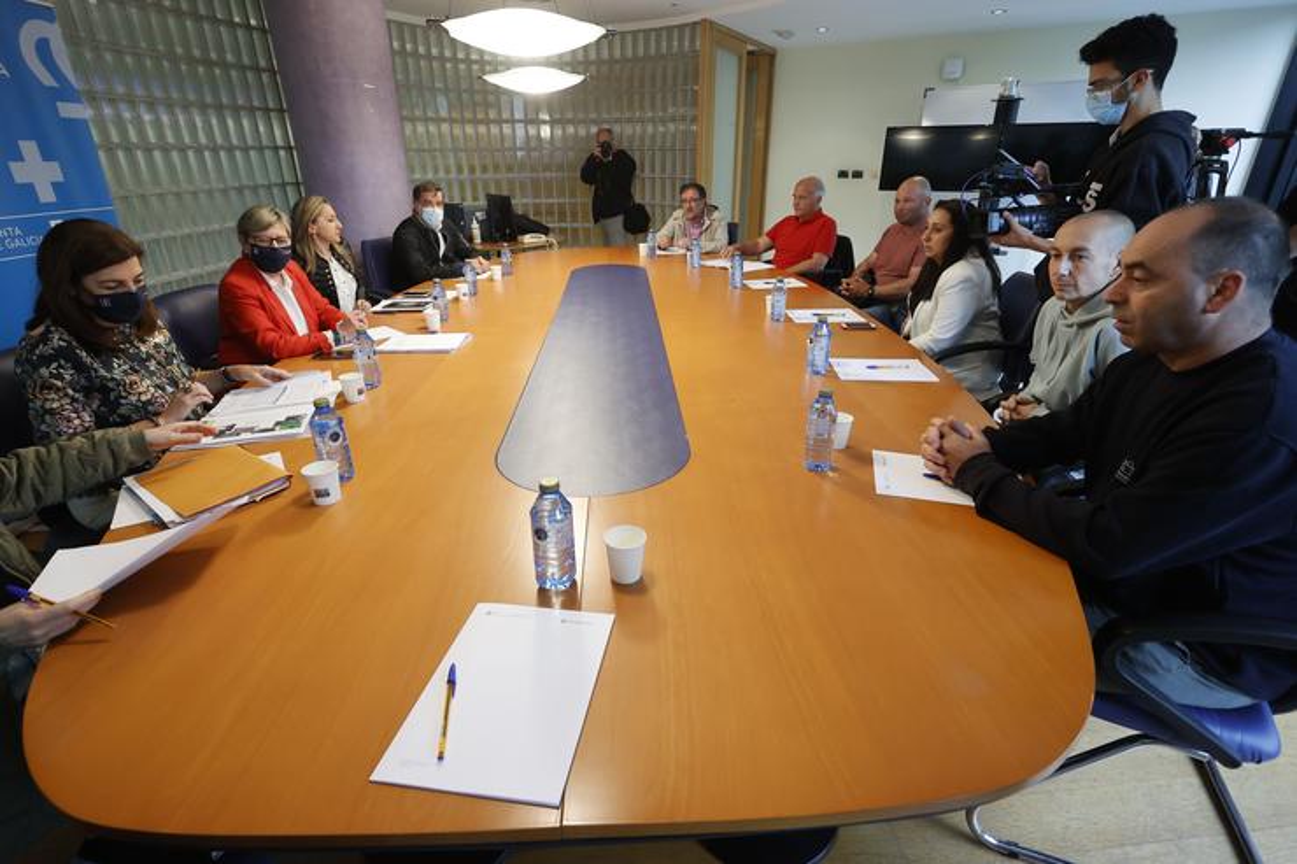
Using depth, how far is the plastic water bottle @ (552, 538) from the camera operator @ (1138, 134), in centimeters? Use a full sentence.

Measured in 3D, the distance from the plastic water bottle @ (552, 538) to the camera operator @ (1138, 134) is 211.0 centimeters.

please estimate depth for the wooden conference table
Answer in centimeters. Use a full sentence.

The distance between the lens and the wooden conference table is 98.5 centimeters.

What's nearer the camera in this picture, the plastic water bottle @ (552, 538) or the camera operator @ (1138, 134)? Use a full sentence.

When the plastic water bottle @ (552, 538) and the camera operator @ (1138, 134) are compared by distance to the camera, the closer is the plastic water bottle.

Is the white paper sheet @ (503, 707) more than 60 centimeters from where the picture was taken? True or false?

True.

Need the farther of the surface at (1187, 672) and the woman with dark hair @ (106, 349) from the camera. Use a full sentence.

Out of the surface at (1187, 672) and the woman with dark hair @ (106, 349), the one further from the camera is the woman with dark hair @ (106, 349).

Can you tell how far the folder is from the camera, in centimeters? Use a full sentence.

Measured from the camera, the folder is 136.8 centimeters away.

Which one's further back, the surface at (850, 742) or the surface at (866, 593)? Use a full sentence.

Of the surface at (850, 742) and the surface at (866, 593), the one farther from the camera is the surface at (866, 593).

